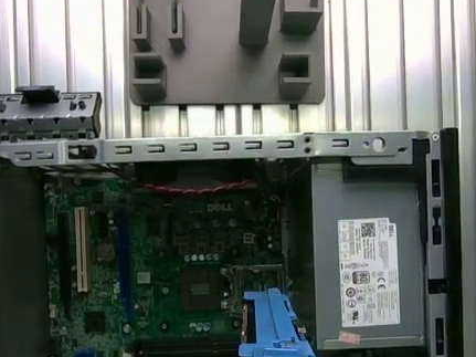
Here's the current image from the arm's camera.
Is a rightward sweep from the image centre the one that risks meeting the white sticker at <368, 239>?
yes
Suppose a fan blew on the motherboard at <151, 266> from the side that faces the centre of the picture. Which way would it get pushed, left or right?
left
